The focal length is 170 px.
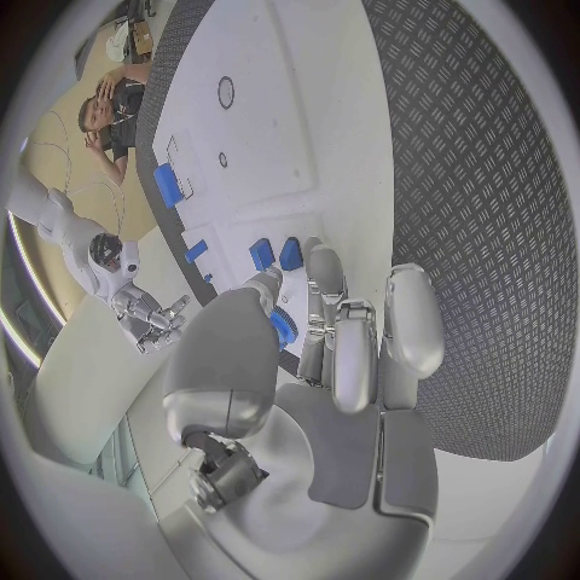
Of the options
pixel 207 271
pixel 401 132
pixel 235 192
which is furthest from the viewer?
pixel 207 271

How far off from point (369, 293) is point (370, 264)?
23mm

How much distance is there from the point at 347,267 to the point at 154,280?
5.279 ft

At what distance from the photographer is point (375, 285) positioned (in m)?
0.12

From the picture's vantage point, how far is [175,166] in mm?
167

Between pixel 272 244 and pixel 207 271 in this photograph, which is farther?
pixel 207 271

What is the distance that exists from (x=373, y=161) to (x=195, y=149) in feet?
0.65

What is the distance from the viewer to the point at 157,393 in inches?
45.78

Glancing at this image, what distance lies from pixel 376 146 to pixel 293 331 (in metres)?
0.19

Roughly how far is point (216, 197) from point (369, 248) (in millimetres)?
176

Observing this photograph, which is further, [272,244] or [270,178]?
[272,244]

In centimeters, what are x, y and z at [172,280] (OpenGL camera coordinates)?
(-108.5, 8.1, -125.2)

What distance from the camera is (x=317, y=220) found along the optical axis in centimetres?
11.7

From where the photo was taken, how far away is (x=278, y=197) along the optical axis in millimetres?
127

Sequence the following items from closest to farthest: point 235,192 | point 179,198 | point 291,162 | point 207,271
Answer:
point 291,162, point 235,192, point 179,198, point 207,271

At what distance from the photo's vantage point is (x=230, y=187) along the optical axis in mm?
147

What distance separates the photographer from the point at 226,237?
20.9 cm

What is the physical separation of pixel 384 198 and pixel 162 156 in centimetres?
36.5

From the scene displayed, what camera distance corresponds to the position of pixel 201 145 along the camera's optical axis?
142mm

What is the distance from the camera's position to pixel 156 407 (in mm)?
1070

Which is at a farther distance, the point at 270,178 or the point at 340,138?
the point at 270,178

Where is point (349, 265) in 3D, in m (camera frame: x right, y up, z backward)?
(0.045, 0.017, -0.125)

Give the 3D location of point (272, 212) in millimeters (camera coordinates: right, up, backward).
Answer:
(-18, 57, -139)
